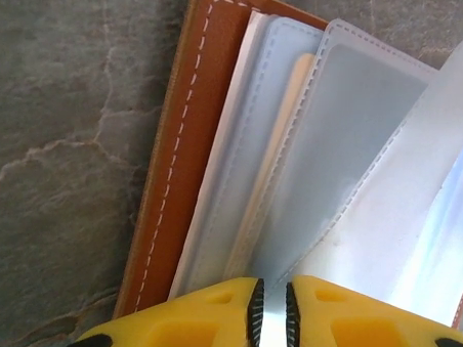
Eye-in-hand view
Operator: Find the depth of the card holder at (x=184, y=155).
Robot: 76 millimeters.
Operator: In this wrist-cam shot, should you move up or down to point straight at the card holder at (x=184, y=155)?
Robot: Up.
Operator: If I wanted my jaws lined up with the card holder at (x=184, y=155), how far would I slide sideways?
Robot: Left: 17 millimeters.
